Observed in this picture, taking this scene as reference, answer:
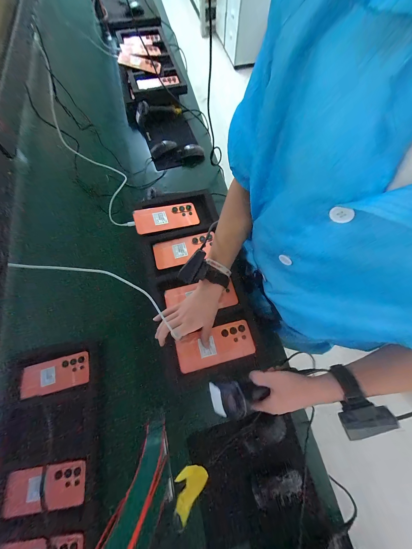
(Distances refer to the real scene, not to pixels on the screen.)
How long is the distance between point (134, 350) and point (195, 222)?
38.8 cm

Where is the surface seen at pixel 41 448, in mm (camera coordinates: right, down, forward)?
(-374, 396, 453)

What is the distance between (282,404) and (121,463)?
0.381 m

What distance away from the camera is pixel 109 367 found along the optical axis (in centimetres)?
52.3

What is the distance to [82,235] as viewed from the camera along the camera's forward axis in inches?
18.23

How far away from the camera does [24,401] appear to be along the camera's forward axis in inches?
18.74

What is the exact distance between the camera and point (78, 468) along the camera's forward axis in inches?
17.52

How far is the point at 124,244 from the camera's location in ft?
1.656

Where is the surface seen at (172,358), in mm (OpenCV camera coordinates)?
(-93, 234, 552)

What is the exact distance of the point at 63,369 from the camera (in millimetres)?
517

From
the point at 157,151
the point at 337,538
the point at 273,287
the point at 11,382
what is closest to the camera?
the point at 273,287

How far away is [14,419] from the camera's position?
458 mm

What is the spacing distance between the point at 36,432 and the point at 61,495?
0.139 meters

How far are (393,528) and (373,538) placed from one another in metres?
0.121

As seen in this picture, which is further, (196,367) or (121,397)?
(121,397)

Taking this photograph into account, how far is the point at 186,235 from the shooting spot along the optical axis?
1.784 ft

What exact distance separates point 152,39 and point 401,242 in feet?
4.565

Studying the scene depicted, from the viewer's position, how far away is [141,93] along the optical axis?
0.781 m

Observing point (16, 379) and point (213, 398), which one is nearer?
point (213, 398)

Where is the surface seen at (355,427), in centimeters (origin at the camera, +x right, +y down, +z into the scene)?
(21.9, 22.4, 29.2)

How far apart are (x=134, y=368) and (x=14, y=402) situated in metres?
0.274

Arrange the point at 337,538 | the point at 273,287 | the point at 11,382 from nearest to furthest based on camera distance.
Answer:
the point at 273,287
the point at 337,538
the point at 11,382

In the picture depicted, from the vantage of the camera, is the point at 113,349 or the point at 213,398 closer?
the point at 213,398
